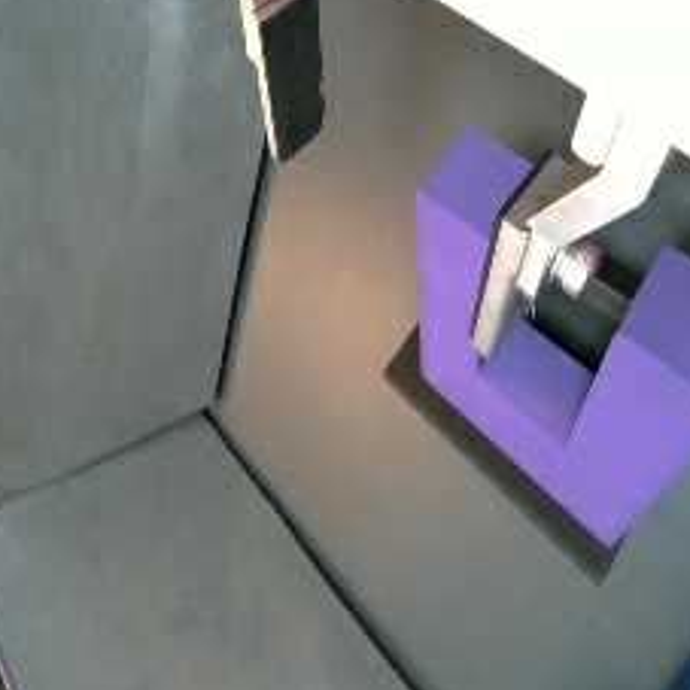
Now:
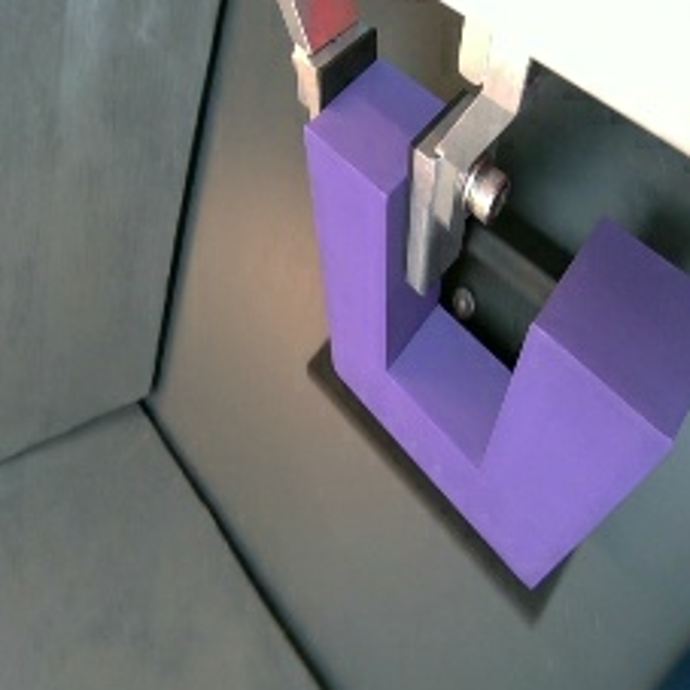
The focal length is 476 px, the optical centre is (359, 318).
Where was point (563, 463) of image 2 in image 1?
[643, 442]
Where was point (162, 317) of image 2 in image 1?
[226, 332]
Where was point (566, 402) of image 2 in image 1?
[650, 393]
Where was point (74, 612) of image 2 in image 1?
[156, 605]
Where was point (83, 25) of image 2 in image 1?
[162, 73]
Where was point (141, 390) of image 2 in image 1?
[205, 400]
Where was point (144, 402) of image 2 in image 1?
[207, 411]
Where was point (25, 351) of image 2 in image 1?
[101, 368]
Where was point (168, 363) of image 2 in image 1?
[231, 373]
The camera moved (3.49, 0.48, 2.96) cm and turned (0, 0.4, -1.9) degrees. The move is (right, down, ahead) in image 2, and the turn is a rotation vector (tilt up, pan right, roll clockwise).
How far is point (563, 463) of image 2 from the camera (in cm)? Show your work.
In image 1: (643, 442)
Lens distortion: small, but non-square pixels can throw off triangulation
Estimated depth ≈ 11.4 cm
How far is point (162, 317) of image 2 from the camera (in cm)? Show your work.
In image 1: (226, 332)
Lens distortion: small
Corrected for the turn = (226, 332) rotated by (0, -0.4, 1.9) degrees = (222, 328)
Disparity in x = 222 − 162 = 60 px
Pixels from centre = 222 − 359 = -137 px
Depth = (focal length × move right − pixels from centre × move ahead) / disparity = (476 × 3.49 − (-137) × 2.96) / 60 = (1661.24 − (-405.52)) / 60 = 2066.76 / 60 = 34.4 cm
